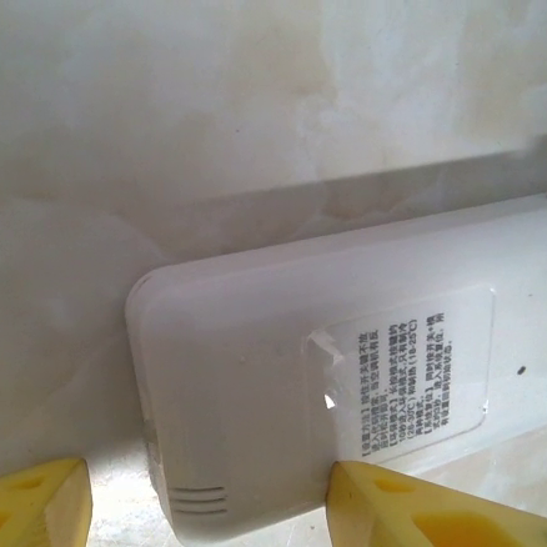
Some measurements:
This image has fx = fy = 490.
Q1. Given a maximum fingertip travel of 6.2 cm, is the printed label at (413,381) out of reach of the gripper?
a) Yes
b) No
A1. b) No

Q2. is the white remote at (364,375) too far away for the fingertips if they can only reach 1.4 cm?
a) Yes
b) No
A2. a) Yes

